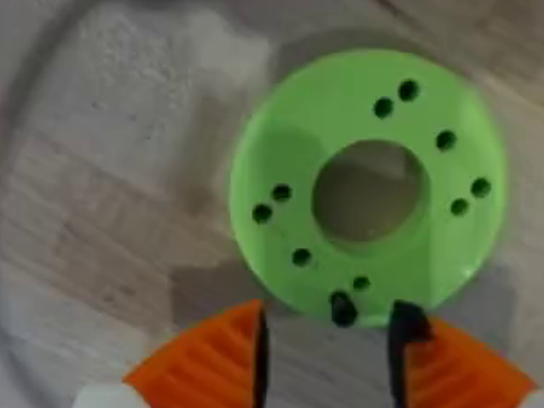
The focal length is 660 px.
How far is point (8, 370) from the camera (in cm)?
23.8
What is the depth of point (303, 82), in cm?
19.2
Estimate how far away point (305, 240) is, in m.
0.209
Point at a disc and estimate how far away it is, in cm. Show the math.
Location: (428, 252)
Edges: (229, 187), (506, 187)
Size in the image = 506 − 229 = 277 px
Physical size ≈ 8.6 cm
Distance = focal length × physical size ÷ size in the image = 660 × 8.6 ÷ 277 = 20.5 cm
